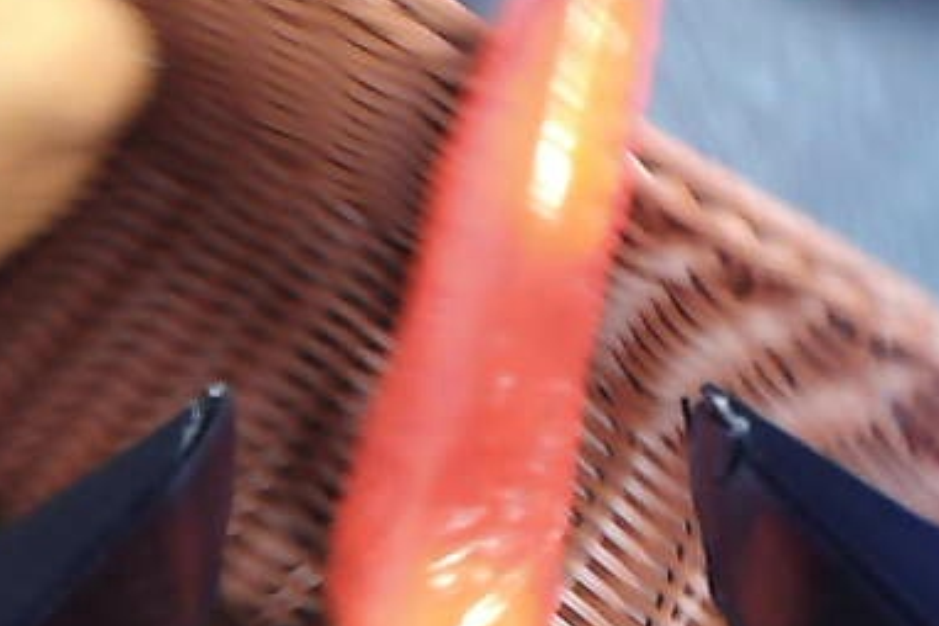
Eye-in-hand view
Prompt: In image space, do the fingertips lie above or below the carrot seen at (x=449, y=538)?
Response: above

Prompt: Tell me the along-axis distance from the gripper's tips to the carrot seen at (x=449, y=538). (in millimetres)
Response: 33 millimetres

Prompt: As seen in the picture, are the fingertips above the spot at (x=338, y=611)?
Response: yes

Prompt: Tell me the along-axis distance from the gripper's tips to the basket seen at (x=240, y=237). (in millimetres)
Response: 121 millimetres

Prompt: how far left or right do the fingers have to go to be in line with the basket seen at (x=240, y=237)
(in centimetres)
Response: left by 5.1 centimetres

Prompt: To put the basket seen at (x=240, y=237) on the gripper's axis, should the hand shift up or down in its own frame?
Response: down

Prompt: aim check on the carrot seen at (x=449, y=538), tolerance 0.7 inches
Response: no

